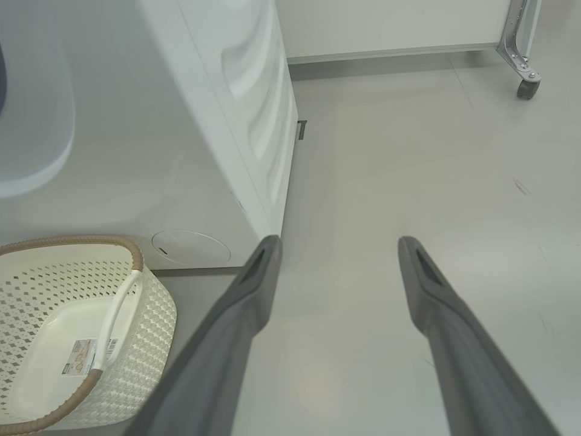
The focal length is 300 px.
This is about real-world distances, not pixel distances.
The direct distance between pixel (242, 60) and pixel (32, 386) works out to 54 centimeters.
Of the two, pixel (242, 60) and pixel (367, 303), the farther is pixel (367, 303).
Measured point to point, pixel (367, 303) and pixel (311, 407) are 15 centimeters apart.
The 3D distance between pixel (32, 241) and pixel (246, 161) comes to 31 centimeters.
